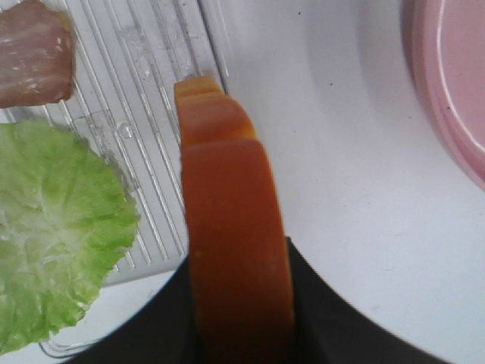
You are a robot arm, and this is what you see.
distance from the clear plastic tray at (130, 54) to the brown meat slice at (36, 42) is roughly 0.047 m
